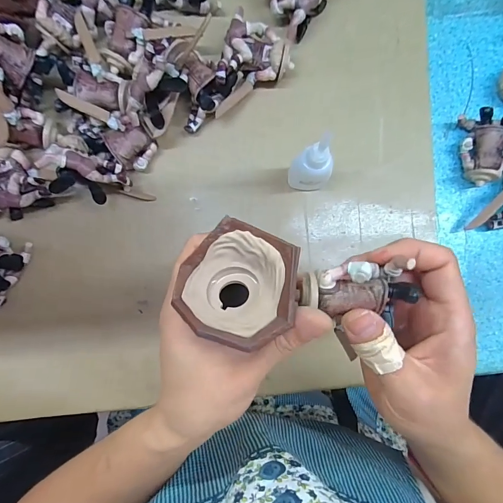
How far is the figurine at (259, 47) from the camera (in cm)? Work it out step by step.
Edge pixels: (222, 49), (294, 65)
Physical size ≈ 6.1 cm
Size in pixels = √((294 - 222)² + (65 - 49)²) = 74 px
Focal length ≈ 330 px
Distance = focal length × physical size / size in pixels = 330 × 6.1 / 74 = 27.2 cm
